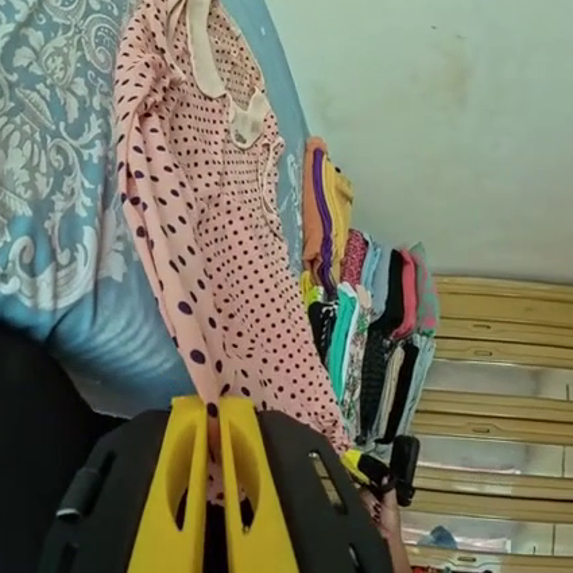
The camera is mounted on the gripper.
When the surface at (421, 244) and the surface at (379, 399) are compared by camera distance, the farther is the surface at (421, 244).
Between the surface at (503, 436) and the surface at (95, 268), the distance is 6.7 ft.
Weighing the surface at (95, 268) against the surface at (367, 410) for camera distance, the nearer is the surface at (95, 268).
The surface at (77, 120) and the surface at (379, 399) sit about 4.2 ft from each other.
